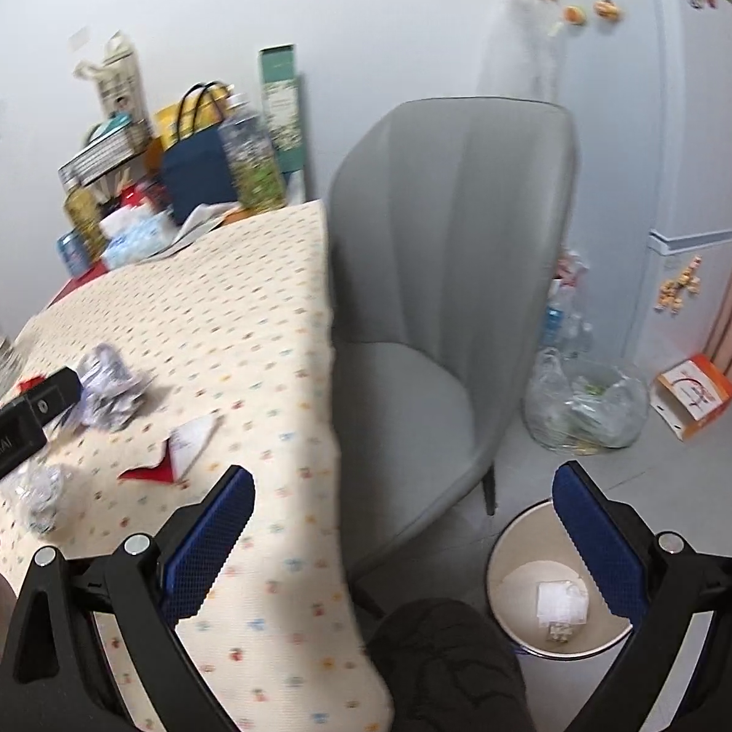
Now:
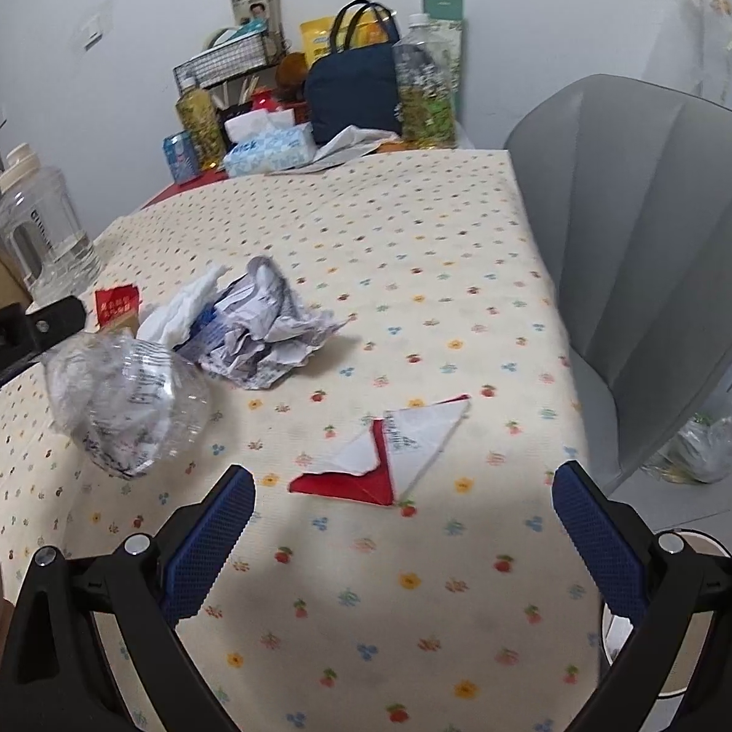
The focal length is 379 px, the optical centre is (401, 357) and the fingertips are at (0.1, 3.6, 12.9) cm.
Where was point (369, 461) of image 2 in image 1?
[161, 458]
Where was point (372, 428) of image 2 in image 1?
[166, 440]
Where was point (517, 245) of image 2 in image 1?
[295, 289]
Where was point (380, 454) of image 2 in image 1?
[167, 454]
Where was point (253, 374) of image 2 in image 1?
[111, 421]
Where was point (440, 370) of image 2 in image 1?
[213, 397]
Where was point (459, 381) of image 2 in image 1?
[222, 402]
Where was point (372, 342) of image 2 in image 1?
[180, 387]
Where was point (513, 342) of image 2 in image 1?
[264, 368]
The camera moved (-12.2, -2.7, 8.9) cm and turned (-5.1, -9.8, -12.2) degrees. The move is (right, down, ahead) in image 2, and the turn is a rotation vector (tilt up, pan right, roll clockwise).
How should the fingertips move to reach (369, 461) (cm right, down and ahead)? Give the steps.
In image 1: (161, 458)
Lens distortion: too large to triangulate
Depth by eye ~ 15.8 cm
Right of the camera ~ -1.4 cm
Down from the camera ~ 4.5 cm
From the fingertips = (right, down, depth) - fingertips = (-1.4, 4.5, 15.8) - (0.1, 3.6, 12.9) = (-1.5, 0.9, 2.9) cm
Between the fingers? no
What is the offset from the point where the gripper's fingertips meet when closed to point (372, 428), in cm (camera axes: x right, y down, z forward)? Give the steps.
In image 1: (166, 440)
Lens distortion: too large to triangulate
Depth by eye ~ 17.5 cm
Right of the camera = (x - centre x) * depth / focal length = (372 - 401) * 17.5 / 379 = -1.3 cm
Down from the camera = (y - centre y) * depth / focal length = (428 - 357) * 17.5 / 379 = 3.3 cm
From the fingertips = (right, down, depth) - fingertips = (-1.3, 3.3, 17.5) - (0.1, 3.6, 12.9) = (-1.4, -0.3, 4.6) cm
Between the fingers? no
